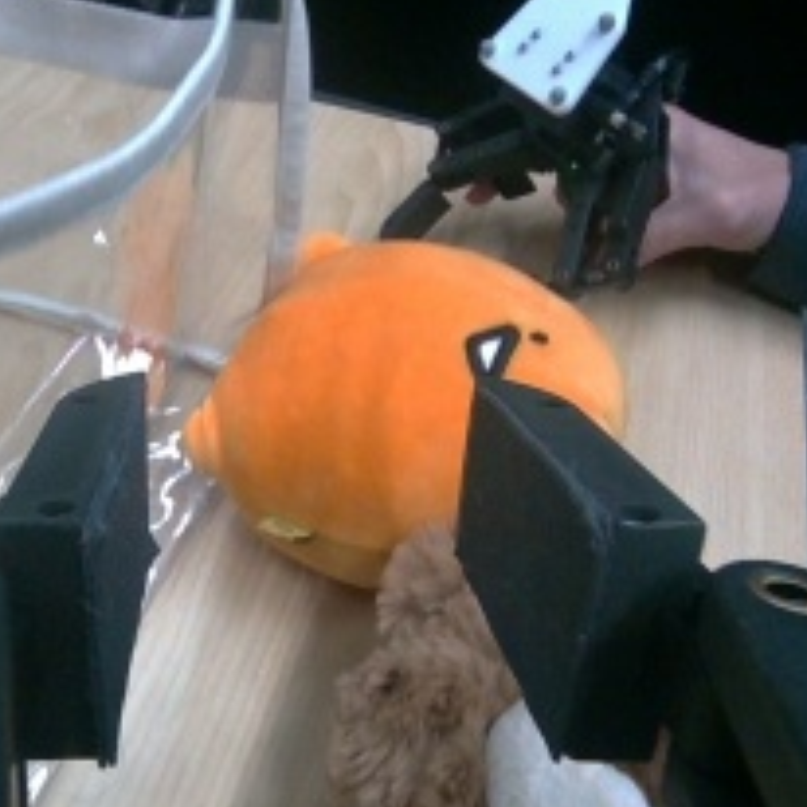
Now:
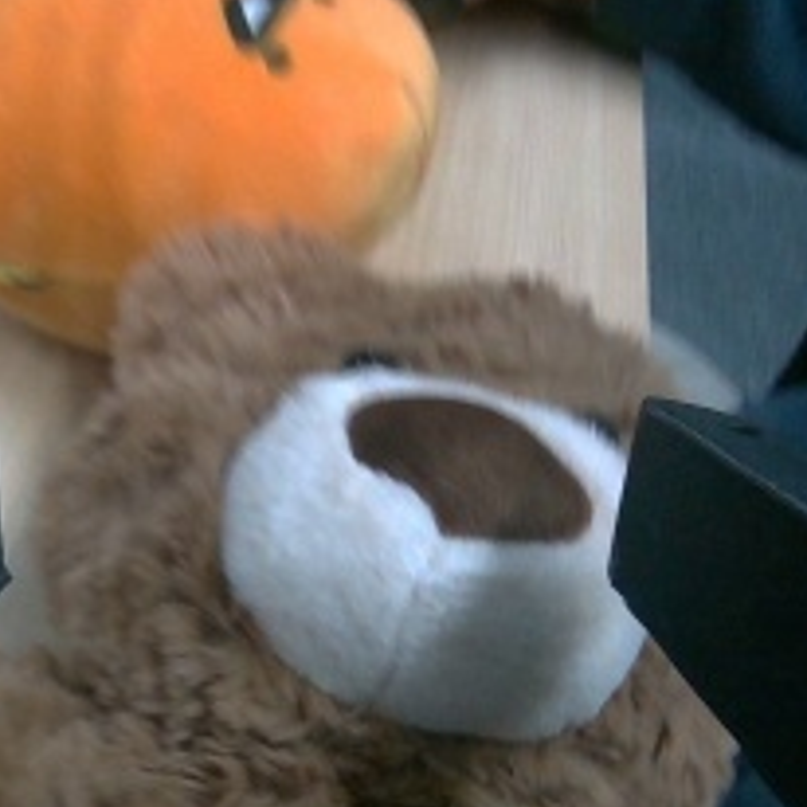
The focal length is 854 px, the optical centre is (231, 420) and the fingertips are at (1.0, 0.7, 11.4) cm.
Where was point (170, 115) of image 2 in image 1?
[425, 434]
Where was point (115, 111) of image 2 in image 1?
[383, 428]
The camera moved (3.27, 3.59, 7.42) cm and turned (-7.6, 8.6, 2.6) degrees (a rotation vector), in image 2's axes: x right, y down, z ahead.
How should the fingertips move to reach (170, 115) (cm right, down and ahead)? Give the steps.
In image 1: (425, 434)
Lens distortion: small
Without the rotation = (425, 434) rotated by (7.6, -8.6, -2.6) degrees = (292, 315)
Disparity in y = 315 − 115 = 200 px
Pixels from centre = 315 − 420 = -105 px
Depth = (focal length × move down − pixels from centre × move ahead) / disparity = (854 × 3.59 − (-105) × 7.42) / 200 = (3065.86 − (-779.1)) / 200 = 3844.96 / 200 = 19.2 cm
Right of the camera = (x − centre x) × depth / focal length = (170 − 231) × 19.2 / 854 = -1.4 cm
Down from the camera = (y − centre y) × depth / focal length = (115 − 420) × 19.2 / 854 = -6.9 cm
Offset = (right, down, depth) − fingertips = (-1.4, -6.9, 19.2) − (1.0, 0.7, 11.4) = (-2.4, -7.6, 7.8) cm
Between the fingers? no
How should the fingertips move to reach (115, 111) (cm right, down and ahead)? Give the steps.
In image 1: (383, 428)
Lens distortion: small
Without the rotation = (383, 428) rotated by (7.6, -8.6, -2.6) degrees = (251, 311)
Disparity in y = 311 − 111 = 200 px
Pixels from centre = 311 − 420 = -109 px
Depth = (focal length × move down − pixels from centre × move ahead) / disparity = (854 × 3.59 − (-109) × 7.42) / 200 = (3065.86 − (-808.78)) / 200 = 3874.64 / 200 = 19.4 cm
Right of the camera = (x − centre x) × depth / focal length = (115 − 231) × 19.4 / 854 = -2.6 cm
Down from the camera = (y − centre y) × depth / focal length = (111 − 420) × 19.4 / 854 = -7.0 cm
Offset = (right, down, depth) − fingertips = (-2.6, -7.0, 19.4) − (1.0, 0.7, 11.4) = (-3.6, -7.7, 8.0) cm
Between the fingers? no
